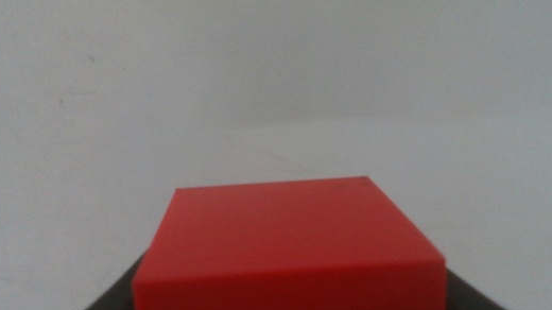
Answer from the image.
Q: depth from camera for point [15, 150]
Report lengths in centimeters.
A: 18.3 cm
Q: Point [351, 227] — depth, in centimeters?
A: 11.5 cm
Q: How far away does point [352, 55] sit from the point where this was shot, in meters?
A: 0.193 m
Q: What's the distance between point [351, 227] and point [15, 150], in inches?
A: 5.4 in
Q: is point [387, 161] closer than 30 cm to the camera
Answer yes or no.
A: yes
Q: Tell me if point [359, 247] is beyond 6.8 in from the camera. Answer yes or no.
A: no
